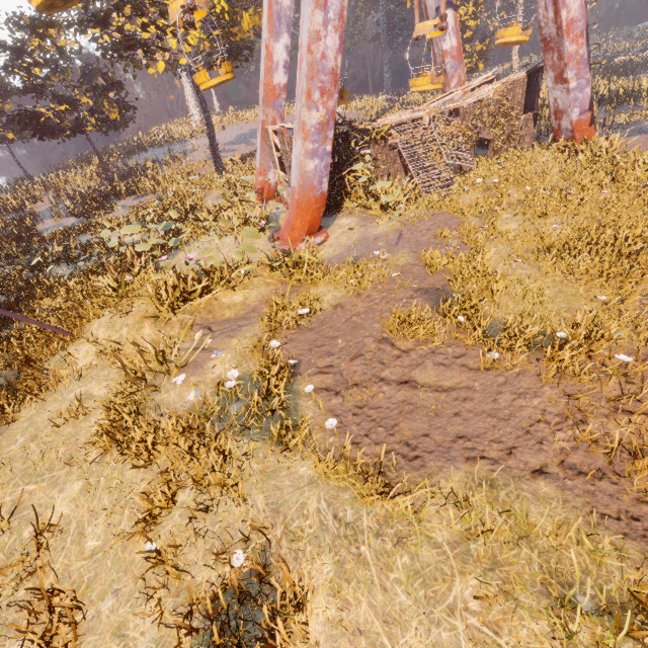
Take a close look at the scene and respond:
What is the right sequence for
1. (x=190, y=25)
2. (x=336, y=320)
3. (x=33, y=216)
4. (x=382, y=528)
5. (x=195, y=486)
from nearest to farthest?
(x=382, y=528) < (x=195, y=486) < (x=336, y=320) < (x=190, y=25) < (x=33, y=216)

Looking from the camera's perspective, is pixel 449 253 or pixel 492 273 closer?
pixel 492 273

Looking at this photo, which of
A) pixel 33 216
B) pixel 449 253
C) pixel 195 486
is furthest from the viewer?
pixel 33 216

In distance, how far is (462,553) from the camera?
3613 millimetres

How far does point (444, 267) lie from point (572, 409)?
550 centimetres

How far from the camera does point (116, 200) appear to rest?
1051 inches

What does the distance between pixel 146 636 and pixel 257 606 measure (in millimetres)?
1437

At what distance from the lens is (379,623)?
3.21 m

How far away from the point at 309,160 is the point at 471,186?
7668mm

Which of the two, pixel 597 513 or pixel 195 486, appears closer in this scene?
pixel 597 513

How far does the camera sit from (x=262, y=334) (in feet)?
25.3

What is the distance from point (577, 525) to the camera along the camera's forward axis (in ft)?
12.6

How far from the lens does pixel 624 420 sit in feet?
15.4

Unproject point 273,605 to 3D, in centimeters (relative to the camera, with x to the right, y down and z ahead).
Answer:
(-55, 310, 356)

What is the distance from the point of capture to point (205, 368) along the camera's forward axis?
23.6ft

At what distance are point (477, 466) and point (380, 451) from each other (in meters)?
1.40

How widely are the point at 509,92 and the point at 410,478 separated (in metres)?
20.0

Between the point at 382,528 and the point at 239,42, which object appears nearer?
the point at 382,528

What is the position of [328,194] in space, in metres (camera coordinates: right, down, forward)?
(0.22, -6.23, 15.64)

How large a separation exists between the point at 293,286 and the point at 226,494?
6.34m

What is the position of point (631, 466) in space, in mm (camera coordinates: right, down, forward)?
(4023, 1863, 4242)

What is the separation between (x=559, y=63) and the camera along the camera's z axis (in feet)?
47.2

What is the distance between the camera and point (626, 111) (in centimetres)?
2216
